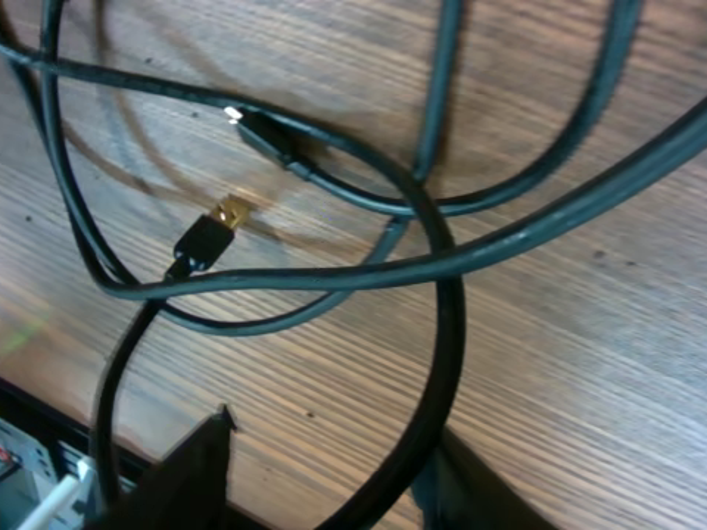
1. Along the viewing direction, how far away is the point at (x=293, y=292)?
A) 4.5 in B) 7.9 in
B
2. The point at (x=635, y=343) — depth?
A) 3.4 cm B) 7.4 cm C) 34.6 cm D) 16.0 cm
D
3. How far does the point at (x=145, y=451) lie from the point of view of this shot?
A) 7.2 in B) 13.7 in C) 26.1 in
B
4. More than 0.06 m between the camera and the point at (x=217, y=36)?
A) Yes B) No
A
